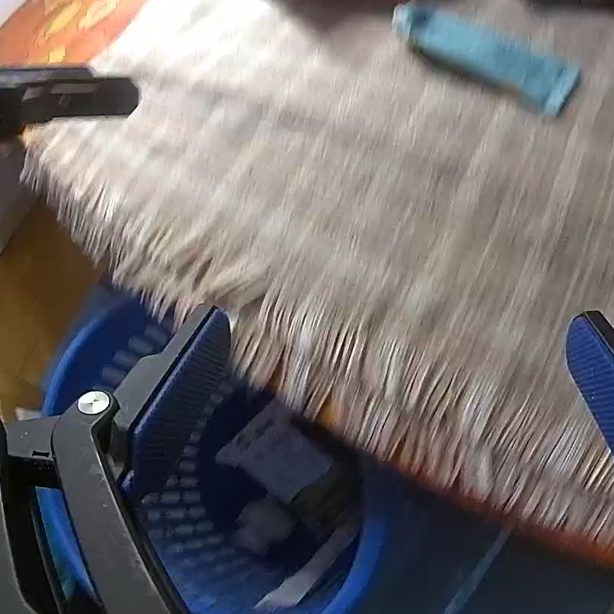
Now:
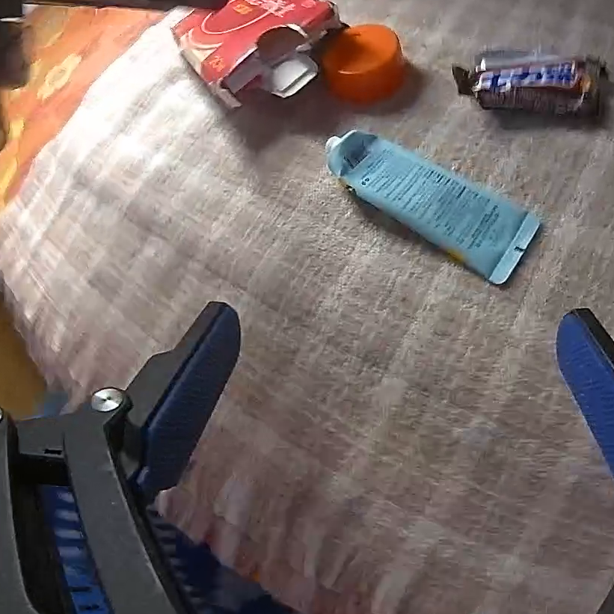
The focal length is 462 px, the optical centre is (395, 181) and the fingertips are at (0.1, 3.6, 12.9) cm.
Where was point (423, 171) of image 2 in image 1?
[479, 34]
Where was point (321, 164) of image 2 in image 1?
[387, 34]
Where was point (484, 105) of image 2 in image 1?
out of view
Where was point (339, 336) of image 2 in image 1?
[413, 161]
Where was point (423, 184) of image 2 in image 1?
[480, 42]
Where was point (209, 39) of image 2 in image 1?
out of view
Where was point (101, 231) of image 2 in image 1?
[164, 108]
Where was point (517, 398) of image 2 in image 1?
[579, 202]
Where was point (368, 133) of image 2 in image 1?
[430, 7]
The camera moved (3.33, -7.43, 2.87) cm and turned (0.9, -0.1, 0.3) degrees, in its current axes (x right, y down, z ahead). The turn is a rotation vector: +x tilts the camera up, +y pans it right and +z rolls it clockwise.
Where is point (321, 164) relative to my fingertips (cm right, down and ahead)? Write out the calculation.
Match in image 1: (387, 34)
Lens distortion: small
Without the rotation = (387, 34) rotated by (-0.9, 0.1, -0.3) degrees = (387, 42)
Parallax in y = 42 − 164 = -122 px
Pixels from centre = 42 − 181 = -139 px
Depth = (focal length × move down − pixels from centre × move ahead) / parallax = (462 × (-7.43) − (-139) × 2.87) / (-122) = (-3432.66 − (-398.93)) / (-122) = -3033.73 / (-122) = 24.9 cm
Right of the camera = (x − centre x) × depth / focal length = (321 − 395) × 24.9 / 462 = -4.0 cm
Down from the camera = (y − centre y) × depth / focal length = (164 − 181) × 24.9 / 462 = -0.9 cm
Offset = (right, down, depth) − fingertips = (-4.0, -0.9, 24.9) − (0.1, 3.6, 12.9) = (-4.1, -4.5, 12.0) cm
Is that point where the fingertips would close? no
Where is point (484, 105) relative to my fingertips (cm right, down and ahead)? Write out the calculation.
Match in image 1: out of view, so can't triangulate
Depth ≈ 23.9 cm
Right of the camera = (x − centre x) × depth / focal length = (484 − 395) × 23.9 / 462 = 4.6 cm
Down from the camera = (y − centre y) × depth / focal length = (105 − 181) × 23.9 / 462 = -3.9 cm
Offset = (right, down, depth) − fingertips = (4.6, -3.9, 23.9) − (0.1, 3.6, 12.9) = (4.5, -7.5, 11.0) cm
Is that point where the fingertips would close? no
